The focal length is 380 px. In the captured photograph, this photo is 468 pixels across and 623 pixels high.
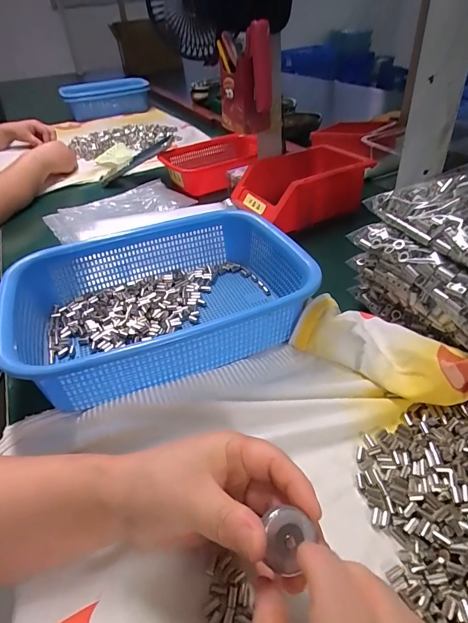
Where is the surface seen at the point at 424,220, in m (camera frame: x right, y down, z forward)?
(0.163, -0.078, 0.328)

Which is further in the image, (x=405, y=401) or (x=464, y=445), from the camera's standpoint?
(x=405, y=401)

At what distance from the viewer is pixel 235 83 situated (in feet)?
1.749

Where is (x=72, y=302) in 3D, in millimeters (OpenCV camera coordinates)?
(-186, -10, 443)

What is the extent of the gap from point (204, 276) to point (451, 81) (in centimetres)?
30.9

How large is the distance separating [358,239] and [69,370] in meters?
0.291

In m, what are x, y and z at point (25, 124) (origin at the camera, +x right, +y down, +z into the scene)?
(-0.549, -0.492, 1.009)

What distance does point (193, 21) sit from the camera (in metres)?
0.562

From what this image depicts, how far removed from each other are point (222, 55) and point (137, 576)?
0.620 m

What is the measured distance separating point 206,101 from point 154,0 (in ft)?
2.375

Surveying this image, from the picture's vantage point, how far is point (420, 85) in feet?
1.122

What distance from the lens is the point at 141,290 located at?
456 mm

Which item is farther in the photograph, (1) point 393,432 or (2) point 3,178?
(2) point 3,178

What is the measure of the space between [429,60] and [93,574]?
459 mm

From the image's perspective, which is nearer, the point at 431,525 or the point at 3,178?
the point at 431,525

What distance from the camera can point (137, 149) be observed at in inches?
38.74

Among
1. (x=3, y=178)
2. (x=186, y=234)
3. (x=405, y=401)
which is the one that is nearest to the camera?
(x=405, y=401)

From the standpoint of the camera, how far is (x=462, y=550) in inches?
8.96

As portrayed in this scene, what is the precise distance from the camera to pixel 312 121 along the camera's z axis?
91.1 centimetres

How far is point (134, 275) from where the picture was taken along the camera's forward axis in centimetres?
47.0

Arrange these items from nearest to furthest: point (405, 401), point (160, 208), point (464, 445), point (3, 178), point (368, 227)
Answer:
point (464, 445)
point (405, 401)
point (368, 227)
point (160, 208)
point (3, 178)

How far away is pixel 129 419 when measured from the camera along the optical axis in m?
0.315

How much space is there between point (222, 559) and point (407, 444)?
159 mm
